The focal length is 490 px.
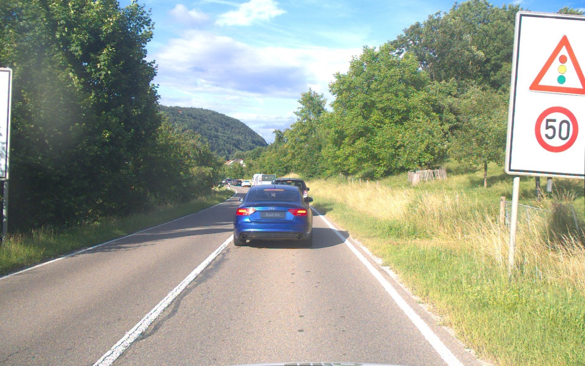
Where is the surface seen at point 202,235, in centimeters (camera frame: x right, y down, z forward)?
(-259, 143, 1350)

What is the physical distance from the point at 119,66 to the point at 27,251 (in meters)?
8.41

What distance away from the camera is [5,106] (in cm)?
928

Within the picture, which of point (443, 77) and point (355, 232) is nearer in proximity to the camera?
point (355, 232)

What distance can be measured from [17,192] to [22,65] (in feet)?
11.8

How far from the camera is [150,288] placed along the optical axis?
6.91m

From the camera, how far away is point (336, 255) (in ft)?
33.6

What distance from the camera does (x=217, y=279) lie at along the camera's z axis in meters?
7.55

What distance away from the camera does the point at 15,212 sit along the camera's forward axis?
13.0 m

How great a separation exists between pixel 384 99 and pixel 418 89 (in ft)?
19.8

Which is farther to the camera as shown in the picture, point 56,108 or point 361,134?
point 361,134

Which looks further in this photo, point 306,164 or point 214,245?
point 306,164

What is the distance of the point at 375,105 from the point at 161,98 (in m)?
30.4

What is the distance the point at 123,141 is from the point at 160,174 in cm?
752

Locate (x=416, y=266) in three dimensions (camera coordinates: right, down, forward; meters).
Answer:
(2.01, 1.39, 8.32)

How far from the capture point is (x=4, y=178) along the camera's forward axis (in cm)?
934

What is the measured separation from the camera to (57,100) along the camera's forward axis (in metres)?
11.6

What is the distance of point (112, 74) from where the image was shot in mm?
15129

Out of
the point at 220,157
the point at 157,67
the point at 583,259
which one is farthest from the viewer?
the point at 220,157

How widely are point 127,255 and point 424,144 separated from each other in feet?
88.3

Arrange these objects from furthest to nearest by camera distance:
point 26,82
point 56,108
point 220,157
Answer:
point 220,157 > point 26,82 > point 56,108

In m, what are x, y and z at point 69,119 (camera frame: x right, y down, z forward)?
(-6.12, -1.55, 13.24)

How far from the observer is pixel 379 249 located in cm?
1074
